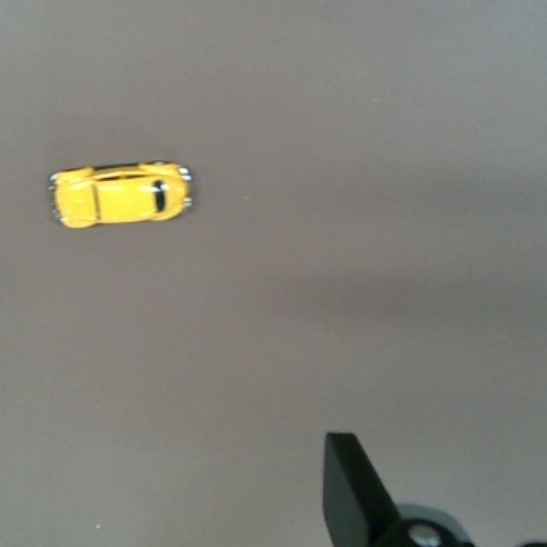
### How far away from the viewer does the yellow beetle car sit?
~46.8 centimetres.

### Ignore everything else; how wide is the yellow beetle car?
~4.4 centimetres.

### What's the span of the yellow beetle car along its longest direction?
~11.1 centimetres.

